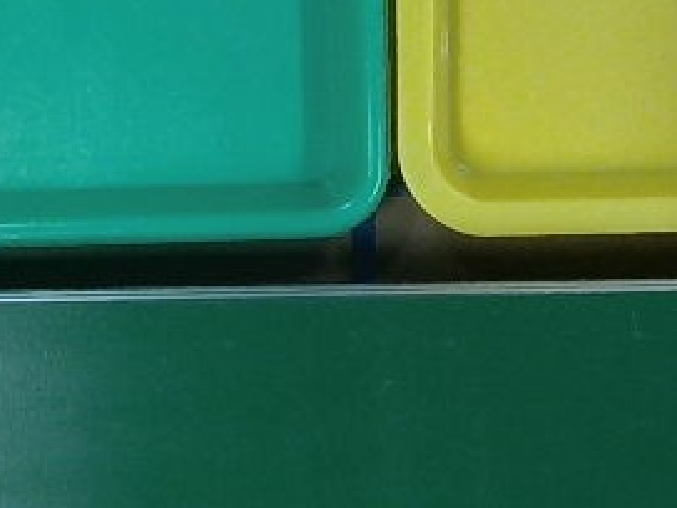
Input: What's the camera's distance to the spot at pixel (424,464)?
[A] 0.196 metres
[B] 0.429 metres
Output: [B]
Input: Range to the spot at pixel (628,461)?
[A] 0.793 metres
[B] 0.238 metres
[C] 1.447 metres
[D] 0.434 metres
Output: [D]
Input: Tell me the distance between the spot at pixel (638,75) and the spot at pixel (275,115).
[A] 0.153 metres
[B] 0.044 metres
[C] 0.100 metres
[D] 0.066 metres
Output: [A]
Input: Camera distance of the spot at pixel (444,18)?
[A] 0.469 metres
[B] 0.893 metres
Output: [A]
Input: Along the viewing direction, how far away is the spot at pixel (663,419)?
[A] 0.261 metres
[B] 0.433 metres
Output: [B]
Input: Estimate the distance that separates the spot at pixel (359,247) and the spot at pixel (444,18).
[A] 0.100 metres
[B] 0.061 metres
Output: [A]
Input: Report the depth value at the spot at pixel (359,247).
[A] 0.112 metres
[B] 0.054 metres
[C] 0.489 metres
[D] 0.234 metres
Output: [C]
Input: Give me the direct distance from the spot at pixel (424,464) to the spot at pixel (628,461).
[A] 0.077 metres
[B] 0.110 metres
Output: [A]
